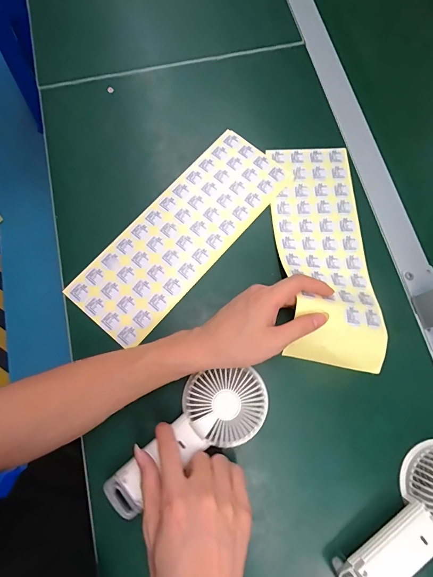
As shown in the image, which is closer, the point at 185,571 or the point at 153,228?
the point at 185,571

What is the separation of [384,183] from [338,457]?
0.34 m

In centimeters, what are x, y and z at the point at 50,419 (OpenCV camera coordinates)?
(-15.3, 12.0, 30.1)

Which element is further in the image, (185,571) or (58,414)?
(58,414)

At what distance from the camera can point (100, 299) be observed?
382 mm

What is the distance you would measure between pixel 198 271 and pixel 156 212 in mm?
96

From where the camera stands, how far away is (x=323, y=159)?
17.39 inches

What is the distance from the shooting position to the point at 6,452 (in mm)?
294

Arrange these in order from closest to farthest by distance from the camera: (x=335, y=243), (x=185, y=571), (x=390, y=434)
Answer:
(x=185, y=571) < (x=390, y=434) < (x=335, y=243)

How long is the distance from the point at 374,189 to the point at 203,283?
0.25m

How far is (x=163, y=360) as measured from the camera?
0.31 metres

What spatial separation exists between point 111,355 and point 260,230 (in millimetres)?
228

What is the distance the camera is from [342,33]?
0.83 m

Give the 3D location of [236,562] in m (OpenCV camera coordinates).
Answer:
(0.016, 0.210, 0.251)

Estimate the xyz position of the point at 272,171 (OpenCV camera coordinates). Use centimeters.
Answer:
(7.4, -15.5, 43.4)

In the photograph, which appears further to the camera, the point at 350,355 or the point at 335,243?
the point at 335,243

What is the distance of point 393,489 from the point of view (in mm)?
333

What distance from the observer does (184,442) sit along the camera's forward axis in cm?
31.6

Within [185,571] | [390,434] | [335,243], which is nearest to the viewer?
[185,571]

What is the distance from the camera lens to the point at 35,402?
304mm

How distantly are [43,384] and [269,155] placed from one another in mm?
381

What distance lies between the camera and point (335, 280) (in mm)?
383

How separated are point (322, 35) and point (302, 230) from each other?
319 mm
